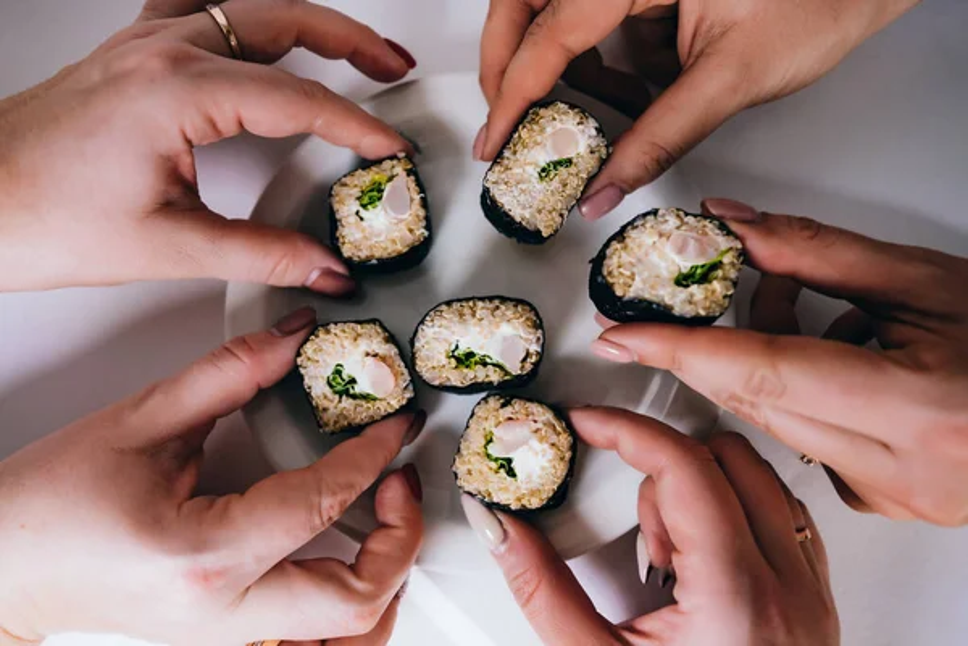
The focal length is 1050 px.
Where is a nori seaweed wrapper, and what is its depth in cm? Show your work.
Position in the image: (641, 306)
Opposite edges: (589, 293), (742, 260)
Apparent span = √((742 − 589)² + (293 − 260)²) = 157 px
Actual span ≈ 4.6 cm
Distance = focal length × actual span ÷ apparent span = 1050 × 4.6 ÷ 157 = 30.8 cm
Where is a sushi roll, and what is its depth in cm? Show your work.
Position in the image: (667, 268)
Opposite edges: (589, 283), (742, 255)
Apparent span = √((742 − 589)² + (283 − 255)²) = 156 px
Actual span ≈ 4.4 cm
Distance = focal length × actual span ÷ apparent span = 1050 × 4.4 ÷ 156 = 29.6 cm
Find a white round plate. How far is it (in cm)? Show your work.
Position in the image: (458, 278)
Opposite edges: (367, 104), (589, 549)
Apparent span = √((589 − 367)² + (549 − 104)²) = 497 px
Actual span ≈ 15.7 cm
Distance = focal length × actual span ÷ apparent span = 1050 × 15.7 ÷ 497 = 33.2 cm
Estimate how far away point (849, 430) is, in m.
0.271
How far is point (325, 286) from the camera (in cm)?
32.3
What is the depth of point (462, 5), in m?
0.359
